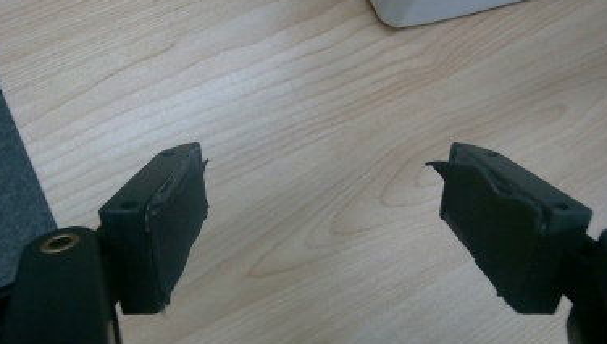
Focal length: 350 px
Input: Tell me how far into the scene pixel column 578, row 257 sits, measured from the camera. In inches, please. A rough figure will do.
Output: 3 in
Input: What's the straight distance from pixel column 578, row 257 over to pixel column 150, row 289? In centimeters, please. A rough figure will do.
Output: 9 cm
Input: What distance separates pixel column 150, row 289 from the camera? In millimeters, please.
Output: 76 mm
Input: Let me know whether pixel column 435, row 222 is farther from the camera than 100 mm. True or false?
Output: true
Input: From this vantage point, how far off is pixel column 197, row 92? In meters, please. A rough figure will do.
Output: 0.19 m
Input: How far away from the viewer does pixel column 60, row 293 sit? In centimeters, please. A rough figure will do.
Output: 6 cm
